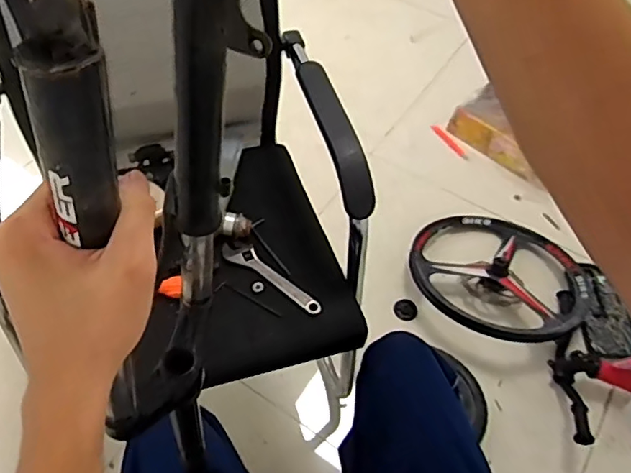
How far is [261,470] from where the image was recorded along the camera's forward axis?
3.776 ft

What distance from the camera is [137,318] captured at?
0.27 metres

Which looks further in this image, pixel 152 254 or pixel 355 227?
pixel 355 227

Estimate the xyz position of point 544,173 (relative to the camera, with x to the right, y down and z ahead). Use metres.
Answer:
(0.119, -0.033, 0.309)

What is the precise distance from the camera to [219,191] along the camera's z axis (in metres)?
0.40

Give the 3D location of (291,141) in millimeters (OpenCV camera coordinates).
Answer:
(-52, -191, 1128)

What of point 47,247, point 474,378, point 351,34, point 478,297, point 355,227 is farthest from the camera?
point 351,34

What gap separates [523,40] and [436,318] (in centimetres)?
115.3

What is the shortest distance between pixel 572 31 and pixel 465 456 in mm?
551

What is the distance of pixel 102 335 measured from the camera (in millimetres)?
261

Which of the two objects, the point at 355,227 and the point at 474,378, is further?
the point at 474,378

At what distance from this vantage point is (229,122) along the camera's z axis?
1.04 m

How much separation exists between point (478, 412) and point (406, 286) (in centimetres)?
35.3

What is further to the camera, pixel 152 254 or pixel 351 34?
pixel 351 34

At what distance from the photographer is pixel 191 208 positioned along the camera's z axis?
15.83 inches

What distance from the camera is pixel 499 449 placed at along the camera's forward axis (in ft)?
4.12

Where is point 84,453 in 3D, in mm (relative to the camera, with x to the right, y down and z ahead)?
(-113, 107, 265)

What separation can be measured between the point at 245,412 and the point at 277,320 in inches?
17.98

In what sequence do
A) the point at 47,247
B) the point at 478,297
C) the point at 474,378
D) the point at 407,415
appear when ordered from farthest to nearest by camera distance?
the point at 478,297 → the point at 474,378 → the point at 407,415 → the point at 47,247

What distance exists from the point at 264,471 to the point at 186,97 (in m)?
1.00

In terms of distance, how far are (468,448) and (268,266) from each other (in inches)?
15.30

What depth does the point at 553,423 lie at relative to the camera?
49.31 inches

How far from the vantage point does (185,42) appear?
12.15 inches
